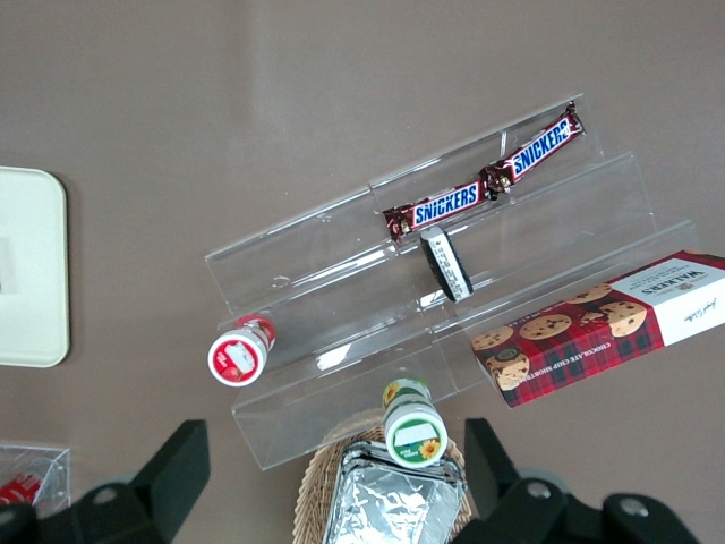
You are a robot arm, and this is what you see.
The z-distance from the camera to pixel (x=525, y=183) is 56.6 cm.
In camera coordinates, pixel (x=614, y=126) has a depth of 56.7 cm.
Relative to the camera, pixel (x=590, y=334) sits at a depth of 36.5 cm.
